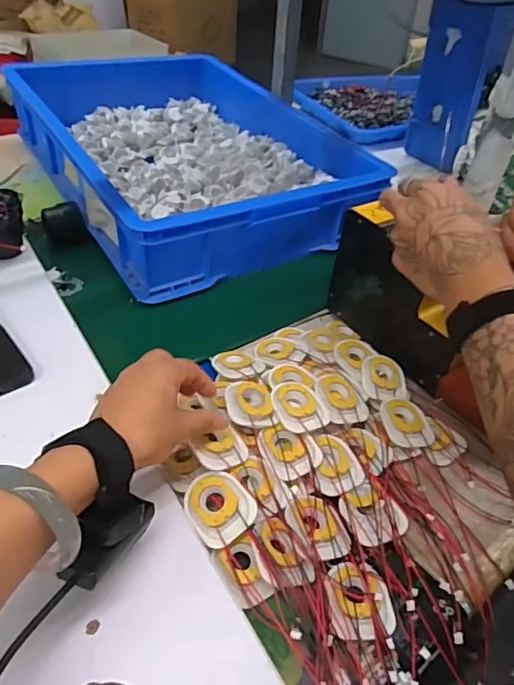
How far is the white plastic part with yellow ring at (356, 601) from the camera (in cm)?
39.3
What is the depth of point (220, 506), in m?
0.42
